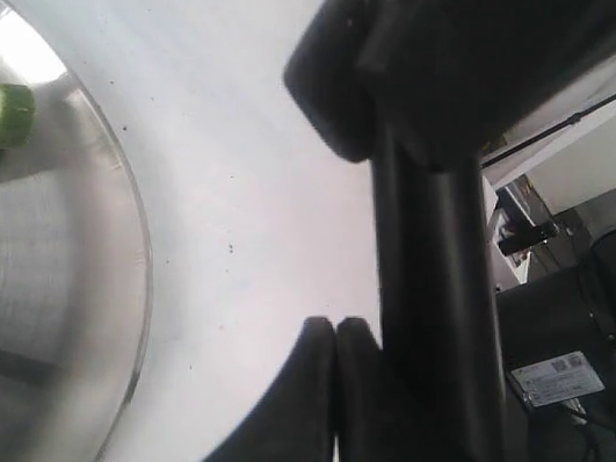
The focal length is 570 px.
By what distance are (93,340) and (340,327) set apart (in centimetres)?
14.3

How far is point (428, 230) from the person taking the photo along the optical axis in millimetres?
90

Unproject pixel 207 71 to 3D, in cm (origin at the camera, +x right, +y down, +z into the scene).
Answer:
(-6.4, -10.1, 36.0)

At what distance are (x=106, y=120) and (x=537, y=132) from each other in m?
2.257

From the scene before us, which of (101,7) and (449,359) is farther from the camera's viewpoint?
(101,7)

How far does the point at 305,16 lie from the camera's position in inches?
19.94

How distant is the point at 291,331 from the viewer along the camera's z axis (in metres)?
0.317

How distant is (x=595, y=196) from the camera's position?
3.416 meters

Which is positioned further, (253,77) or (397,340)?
(253,77)

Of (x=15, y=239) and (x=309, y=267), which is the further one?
(x=309, y=267)

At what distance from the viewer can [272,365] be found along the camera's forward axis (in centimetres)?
29.6

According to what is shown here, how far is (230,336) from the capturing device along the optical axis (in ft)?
0.925

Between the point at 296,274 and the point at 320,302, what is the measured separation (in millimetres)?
24

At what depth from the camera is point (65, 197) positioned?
0.243m

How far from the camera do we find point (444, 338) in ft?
0.299

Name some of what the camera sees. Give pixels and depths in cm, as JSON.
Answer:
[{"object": "plate", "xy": [99, 338], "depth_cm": 22.2}]

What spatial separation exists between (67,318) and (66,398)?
29 mm

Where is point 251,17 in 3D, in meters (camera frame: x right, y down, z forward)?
(-0.043, -0.162, 0.431)
